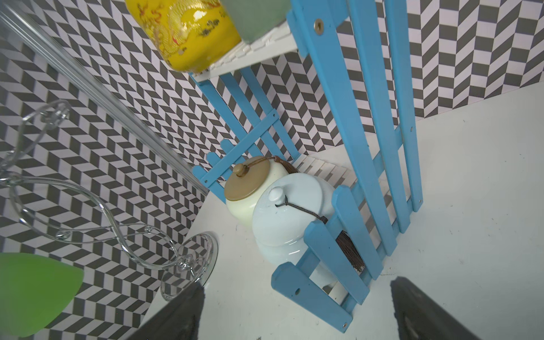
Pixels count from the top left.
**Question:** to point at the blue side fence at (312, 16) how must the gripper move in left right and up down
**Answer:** 1 cm to the right; 12 cm up

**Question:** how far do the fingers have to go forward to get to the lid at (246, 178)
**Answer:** 23 cm

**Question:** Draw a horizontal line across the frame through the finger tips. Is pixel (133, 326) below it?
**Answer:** Yes

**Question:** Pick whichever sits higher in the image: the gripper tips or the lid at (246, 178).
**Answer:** The lid at (246, 178)

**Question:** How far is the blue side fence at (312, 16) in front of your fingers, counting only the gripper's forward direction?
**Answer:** 7 cm

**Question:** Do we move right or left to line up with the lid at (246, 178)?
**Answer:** Left

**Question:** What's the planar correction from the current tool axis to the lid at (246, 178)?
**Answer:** 7 cm to the left; 6 cm down

